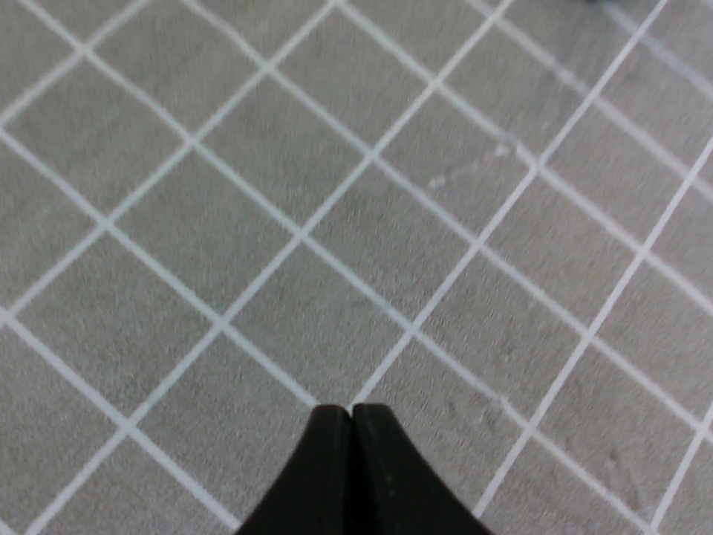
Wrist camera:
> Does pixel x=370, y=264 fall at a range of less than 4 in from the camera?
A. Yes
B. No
B.
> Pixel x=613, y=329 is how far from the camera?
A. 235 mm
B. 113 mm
A.
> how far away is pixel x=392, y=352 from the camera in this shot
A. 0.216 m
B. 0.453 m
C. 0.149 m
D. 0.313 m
A.
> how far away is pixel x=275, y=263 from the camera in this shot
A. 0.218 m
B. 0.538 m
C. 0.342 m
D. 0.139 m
A.
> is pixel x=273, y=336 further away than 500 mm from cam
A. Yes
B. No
B.
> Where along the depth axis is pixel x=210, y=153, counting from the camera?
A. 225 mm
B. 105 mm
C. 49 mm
A.
